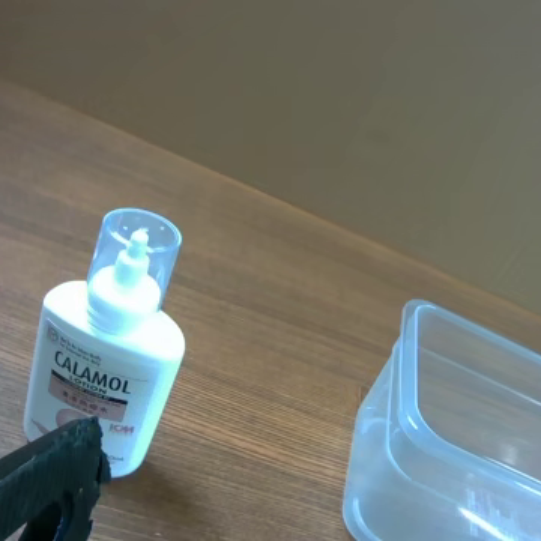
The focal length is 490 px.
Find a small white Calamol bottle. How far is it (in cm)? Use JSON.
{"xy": [110, 344], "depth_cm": 19.4}
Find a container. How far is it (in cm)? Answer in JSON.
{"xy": [475, 408], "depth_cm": 36.6}
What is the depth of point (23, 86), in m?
0.56
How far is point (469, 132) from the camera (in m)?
0.56
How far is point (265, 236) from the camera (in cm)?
52.0
